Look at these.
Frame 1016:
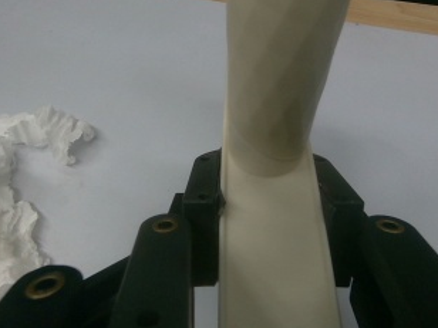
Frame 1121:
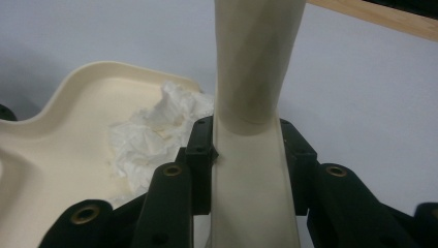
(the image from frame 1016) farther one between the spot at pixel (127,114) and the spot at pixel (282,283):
the spot at pixel (127,114)
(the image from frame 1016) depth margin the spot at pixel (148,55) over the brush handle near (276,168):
0.195 metres
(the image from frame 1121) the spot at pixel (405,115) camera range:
0.204 metres
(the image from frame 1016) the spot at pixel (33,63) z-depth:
0.290 metres
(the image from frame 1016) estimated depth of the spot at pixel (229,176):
0.090 metres
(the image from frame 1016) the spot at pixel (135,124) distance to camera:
0.230 metres
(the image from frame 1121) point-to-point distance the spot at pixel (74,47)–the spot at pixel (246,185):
0.262 metres
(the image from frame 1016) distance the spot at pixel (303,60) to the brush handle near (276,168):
0.034 metres
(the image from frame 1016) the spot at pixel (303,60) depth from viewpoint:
0.063 metres
